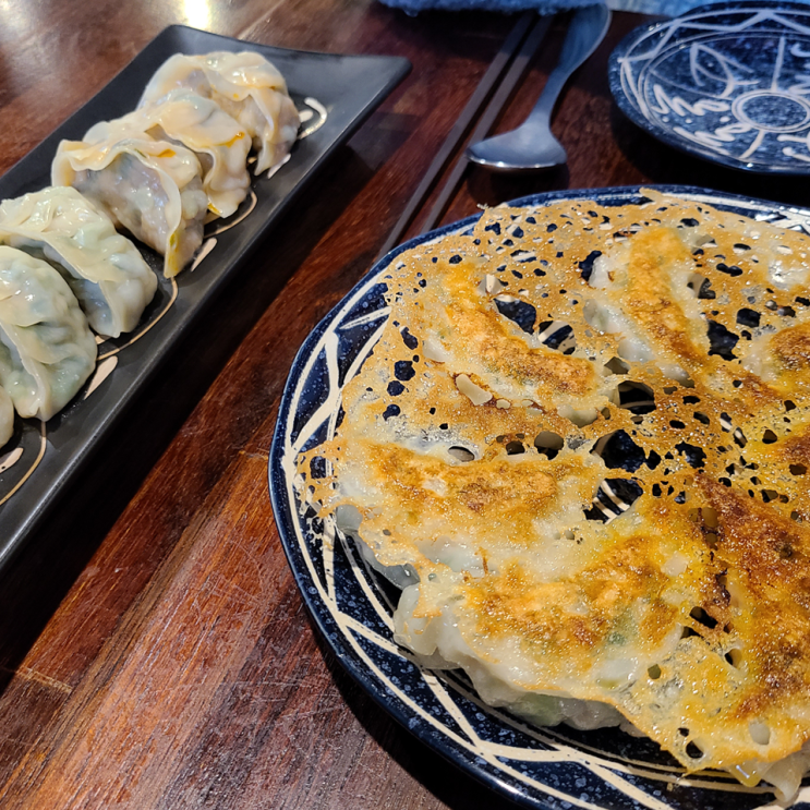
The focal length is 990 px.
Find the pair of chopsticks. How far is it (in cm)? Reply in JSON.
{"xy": [471, 111], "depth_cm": 48.6}
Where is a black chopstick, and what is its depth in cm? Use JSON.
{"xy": [467, 122], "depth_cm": 48.1}
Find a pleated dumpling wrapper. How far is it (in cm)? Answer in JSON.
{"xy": [195, 136], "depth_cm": 44.5}
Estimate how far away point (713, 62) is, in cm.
48.3
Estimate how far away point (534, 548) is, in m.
0.298
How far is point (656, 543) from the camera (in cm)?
29.8
